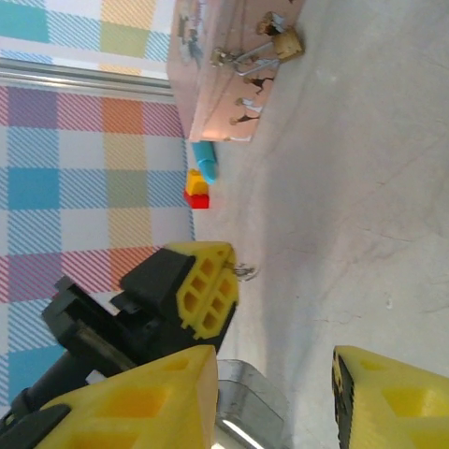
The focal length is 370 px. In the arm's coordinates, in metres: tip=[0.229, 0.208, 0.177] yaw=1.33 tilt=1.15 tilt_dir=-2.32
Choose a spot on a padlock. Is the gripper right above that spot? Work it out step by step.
Padlock: pixel (286, 42)
Where the gripper would land: right of the image
Gap right in the image ~ -0.238 m
Gap up in the image ~ 0.220 m
Image right, in the arm's axes = (cos(yaw), sin(yaw)) = (cos(1.33), sin(1.33)) = (0.238, 0.971)
Image up, in the arm's axes = (-sin(yaw), cos(yaw)) = (-0.971, 0.238)
Move = gap right * image right + gap up * image up = -0.238 * (0.238, 0.971) + 0.220 * (-0.971, 0.238) = (-0.270, -0.179) m
New position = tip + move = (0.229, 0.208) + (-0.270, -0.179) = (-0.041, 0.029) m
Distance to move = sqrt((-0.270)**2 + (-0.179)**2) = 0.324 m
Lined up (within 0.02 m)? 0.324 >= 0.02, so no
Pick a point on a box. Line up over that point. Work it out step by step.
Box: pixel (218, 89)
Where the gripper would land: right of the image
Gap right in the image ~ -0.311 m
Gap up in the image ~ 0.189 m
Image right, in the arm's axes = (cos(yaw), sin(yaw)) = (cos(1.33), sin(1.33)) = (0.238, 0.971)
Image up, in the arm's axes = (-sin(yaw), cos(yaw)) = (-0.971, 0.238)
Move = gap right * image right + gap up * image up = -0.311 * (0.238, 0.971) + 0.189 * (-0.971, 0.238) = (-0.258, -0.257) m
New position = tip + move = (0.229, 0.208) + (-0.258, -0.257) = (-0.029, -0.049) m
Distance to move = sqrt((-0.258)**2 + (-0.257)**2) = 0.364 m
Lined up before moving (within 0.02 m)? 0.364 >= 0.02, so no
